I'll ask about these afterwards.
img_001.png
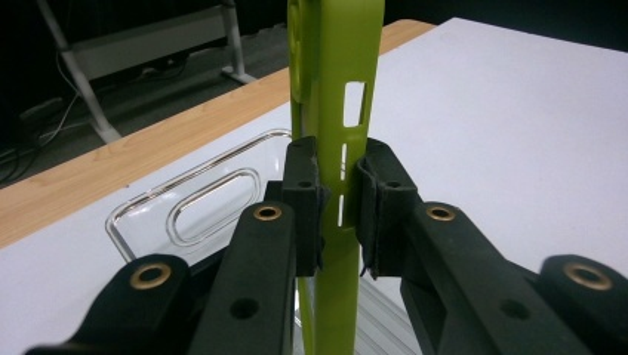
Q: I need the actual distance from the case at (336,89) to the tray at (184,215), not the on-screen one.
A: Approximately 7.0 inches.
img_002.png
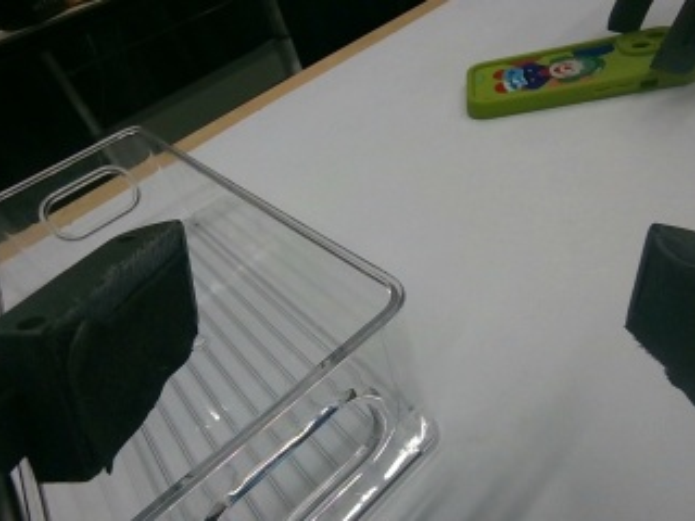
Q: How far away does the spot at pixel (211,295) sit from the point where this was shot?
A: Approximately 10.6 inches.
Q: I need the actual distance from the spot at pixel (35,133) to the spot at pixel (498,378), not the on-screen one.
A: Approximately 66.3 inches.
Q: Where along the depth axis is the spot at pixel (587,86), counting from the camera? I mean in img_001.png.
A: Approximately 15.2 inches.
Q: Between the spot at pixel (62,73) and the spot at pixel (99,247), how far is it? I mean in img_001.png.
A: Approximately 55.1 inches.
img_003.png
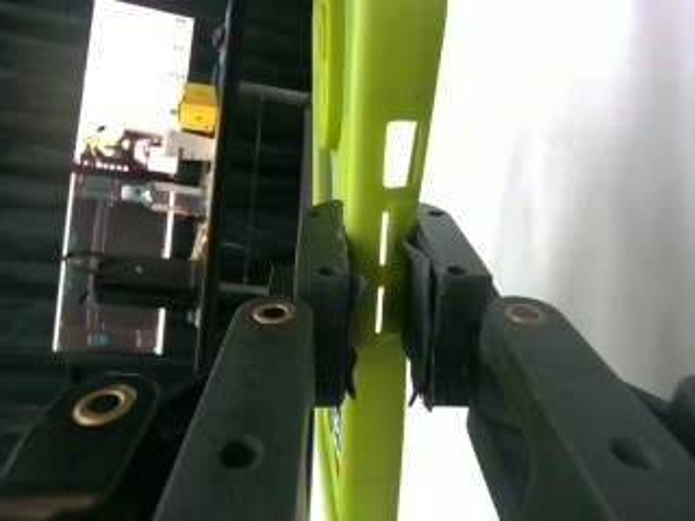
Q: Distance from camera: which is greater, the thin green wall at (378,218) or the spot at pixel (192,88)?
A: The spot at pixel (192,88).
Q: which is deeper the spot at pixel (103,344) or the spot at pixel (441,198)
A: The spot at pixel (103,344).
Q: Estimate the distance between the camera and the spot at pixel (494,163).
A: Approximately 8.5 inches.
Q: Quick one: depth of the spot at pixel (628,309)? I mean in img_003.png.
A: Approximately 5.7 inches.
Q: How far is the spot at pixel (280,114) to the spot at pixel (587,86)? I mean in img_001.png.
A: Approximately 14.7 inches.
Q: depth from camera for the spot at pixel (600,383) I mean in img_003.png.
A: Approximately 2.4 inches.
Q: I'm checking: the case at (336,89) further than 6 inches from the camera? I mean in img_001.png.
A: No.
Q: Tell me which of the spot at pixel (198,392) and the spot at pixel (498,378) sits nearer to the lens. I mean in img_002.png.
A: The spot at pixel (498,378).
